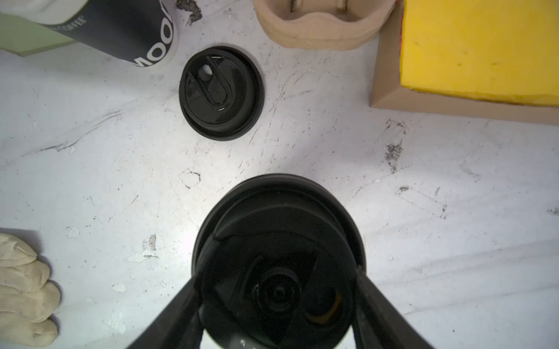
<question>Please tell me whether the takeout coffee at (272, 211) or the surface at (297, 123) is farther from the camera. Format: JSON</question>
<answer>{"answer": "surface at (297, 123)"}</answer>
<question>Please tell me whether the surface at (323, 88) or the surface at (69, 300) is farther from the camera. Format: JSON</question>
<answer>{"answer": "surface at (69, 300)"}</answer>
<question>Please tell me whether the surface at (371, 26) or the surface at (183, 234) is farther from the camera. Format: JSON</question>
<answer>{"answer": "surface at (183, 234)"}</answer>
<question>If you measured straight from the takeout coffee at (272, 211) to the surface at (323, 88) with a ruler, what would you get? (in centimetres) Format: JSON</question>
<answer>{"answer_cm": 15.9}</answer>
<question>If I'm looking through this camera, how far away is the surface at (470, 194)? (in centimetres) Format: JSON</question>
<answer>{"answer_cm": 19.1}</answer>
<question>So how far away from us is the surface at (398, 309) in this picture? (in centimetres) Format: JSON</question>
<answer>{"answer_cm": 20.4}</answer>
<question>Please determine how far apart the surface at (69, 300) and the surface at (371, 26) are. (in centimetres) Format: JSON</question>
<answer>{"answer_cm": 42.0}</answer>
